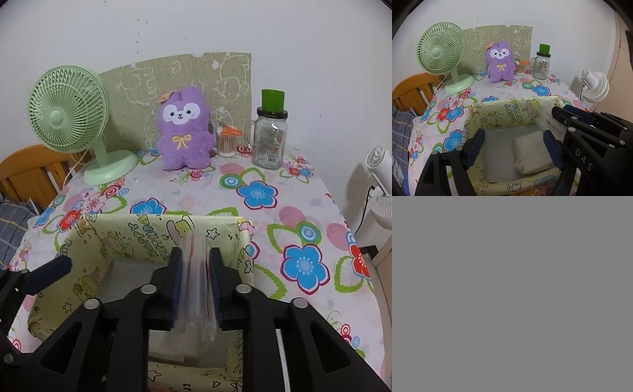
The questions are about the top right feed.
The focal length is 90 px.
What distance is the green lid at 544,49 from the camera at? Around 36.1 cm
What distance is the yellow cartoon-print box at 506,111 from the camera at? Around 19.2 cm
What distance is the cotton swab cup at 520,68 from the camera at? Around 46.4 cm
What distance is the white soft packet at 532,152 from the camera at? Around 16.7 cm
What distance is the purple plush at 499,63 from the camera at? Around 38.8 cm
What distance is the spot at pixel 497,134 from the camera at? Around 22.1 cm
